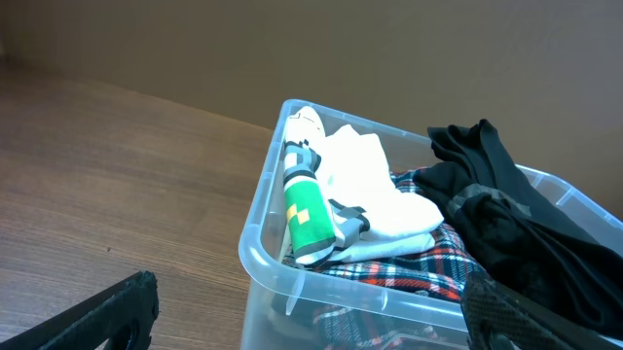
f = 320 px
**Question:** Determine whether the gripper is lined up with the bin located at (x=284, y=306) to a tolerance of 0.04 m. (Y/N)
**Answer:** N

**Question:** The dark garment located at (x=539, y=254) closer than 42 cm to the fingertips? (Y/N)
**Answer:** Y

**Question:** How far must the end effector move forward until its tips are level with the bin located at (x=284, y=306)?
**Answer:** 5.7 cm

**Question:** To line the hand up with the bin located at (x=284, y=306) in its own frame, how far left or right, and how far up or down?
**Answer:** left by 1.5 cm, down by 7.4 cm

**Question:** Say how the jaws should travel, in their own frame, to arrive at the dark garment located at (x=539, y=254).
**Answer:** right by 16.9 cm, down by 8.2 cm, forward by 11.2 cm

